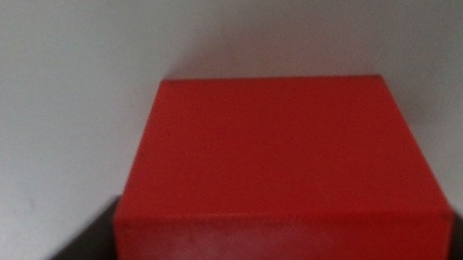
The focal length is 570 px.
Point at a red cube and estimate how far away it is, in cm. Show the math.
Pixel: (283, 218)
Edges: (123, 196), (443, 196)
Apparent size = 443 - 123 = 320 px
Physical size ≈ 5.0 cm
Distance = focal length · physical size / apparent size = 570 · 5.0 / 320 = 8.9 cm
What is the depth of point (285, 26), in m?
0.123
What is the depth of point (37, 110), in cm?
13.1
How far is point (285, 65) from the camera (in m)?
0.124
